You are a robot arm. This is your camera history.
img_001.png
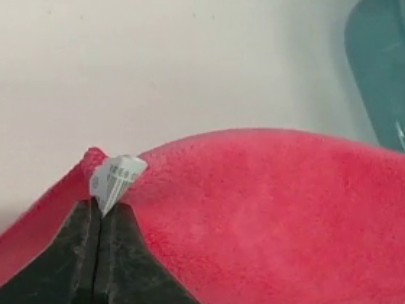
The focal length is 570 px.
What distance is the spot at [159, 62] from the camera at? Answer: About 16.6 in
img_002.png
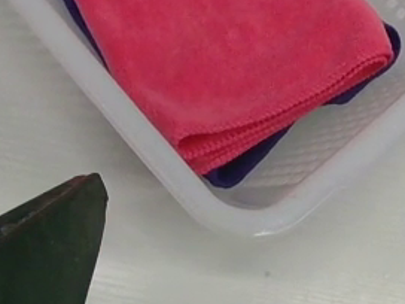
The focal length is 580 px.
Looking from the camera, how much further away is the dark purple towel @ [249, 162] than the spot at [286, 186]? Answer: About 2.6 in
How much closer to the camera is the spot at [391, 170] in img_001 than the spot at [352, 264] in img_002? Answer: 5.7 in
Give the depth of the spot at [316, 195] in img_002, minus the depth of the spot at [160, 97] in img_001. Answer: -5.7 in
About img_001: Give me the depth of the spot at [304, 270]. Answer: About 7.9 in
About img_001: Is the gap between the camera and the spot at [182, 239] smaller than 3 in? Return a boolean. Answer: False
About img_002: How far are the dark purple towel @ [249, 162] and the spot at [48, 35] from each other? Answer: About 5.4 in
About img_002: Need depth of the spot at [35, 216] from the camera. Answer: About 4.7 in
